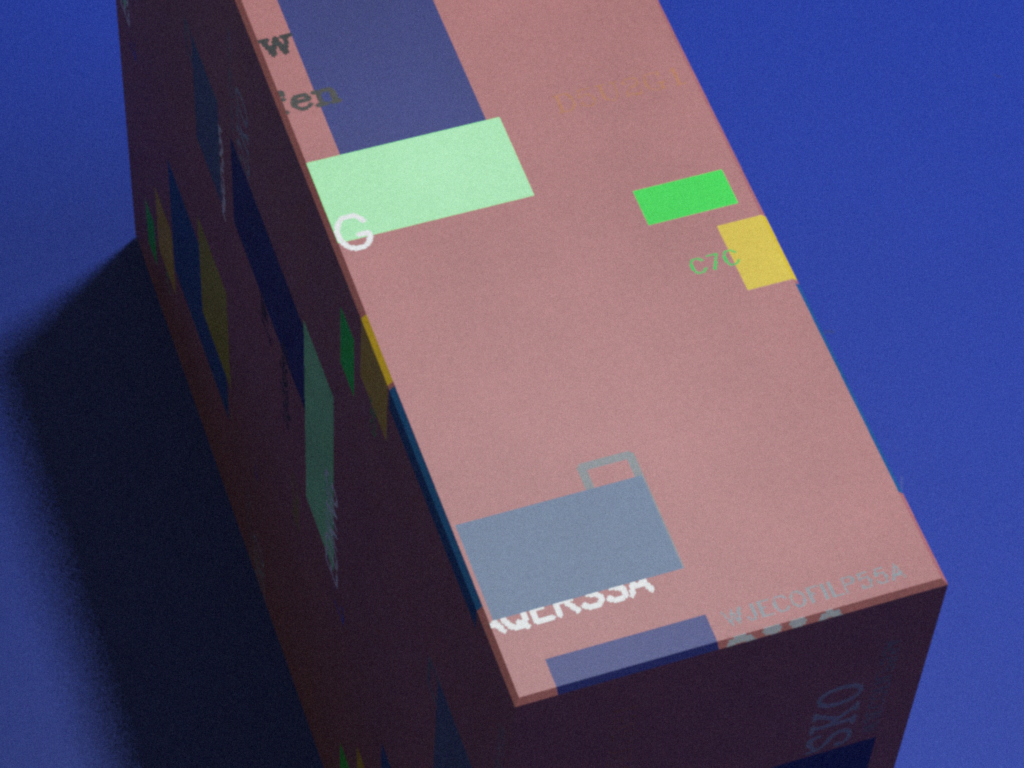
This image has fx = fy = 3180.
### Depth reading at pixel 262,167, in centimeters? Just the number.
50.0

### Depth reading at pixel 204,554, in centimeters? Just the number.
62.7

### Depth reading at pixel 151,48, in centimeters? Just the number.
58.3

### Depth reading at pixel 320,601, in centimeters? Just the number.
55.4

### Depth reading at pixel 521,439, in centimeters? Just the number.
44.1

